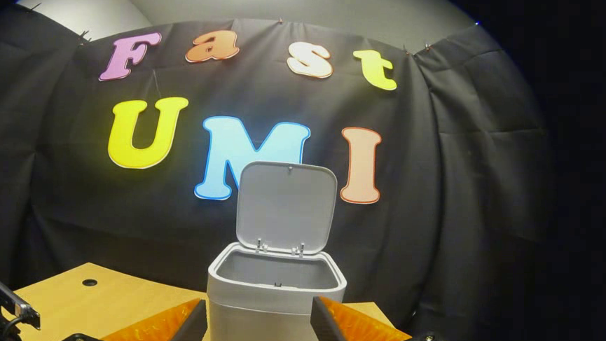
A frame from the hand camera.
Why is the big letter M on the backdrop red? The letter M is actually light blue, not red.
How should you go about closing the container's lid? Swing it gently down on its hinges.
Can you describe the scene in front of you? A pale grey container with its lid raised stands in front of me by a light wood-coloured table. Behind it hangs a black cloth decorated with big colourful letters. Parts of my gripper, with orange fingers, show at the bottom of the view.
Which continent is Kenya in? Kenya is in Africa.
How do the bin seen at column 269, row 320 and the point at column 378, row 204 compare, which is closer to the camera? the bin seen at column 269, row 320
what depth is the point at column 115, row 206 at
Answer in centimetres. 53.7 centimetres
